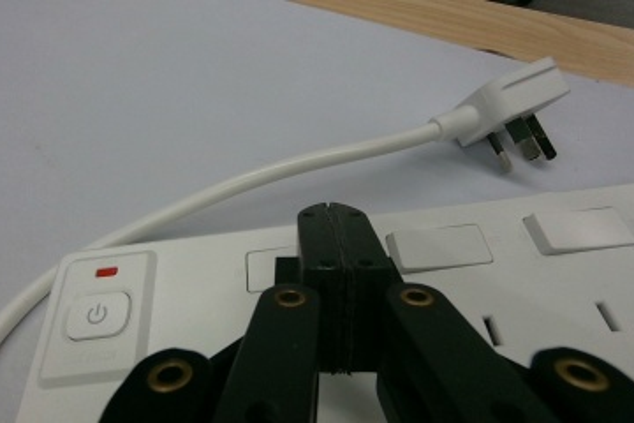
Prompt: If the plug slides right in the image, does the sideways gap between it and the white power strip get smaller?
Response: no

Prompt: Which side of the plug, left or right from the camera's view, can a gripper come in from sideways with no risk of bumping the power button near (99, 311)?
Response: right

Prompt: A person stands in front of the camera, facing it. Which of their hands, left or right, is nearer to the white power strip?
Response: right

